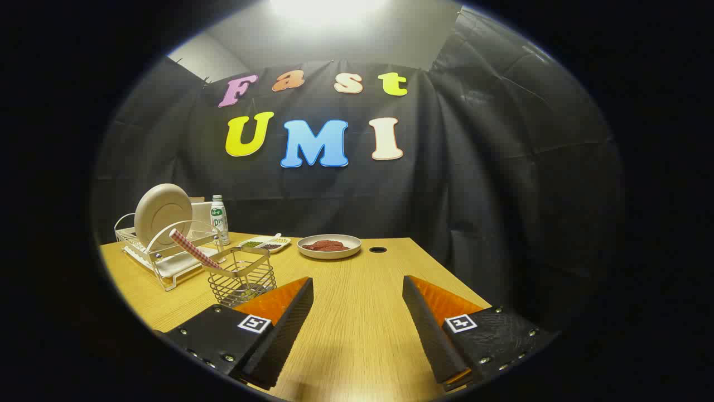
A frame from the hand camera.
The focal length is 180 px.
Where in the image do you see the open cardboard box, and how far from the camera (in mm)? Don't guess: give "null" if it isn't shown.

null

is there a wooden table here
Answer yes or no.

yes

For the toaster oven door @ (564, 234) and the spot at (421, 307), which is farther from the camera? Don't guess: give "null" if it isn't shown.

null

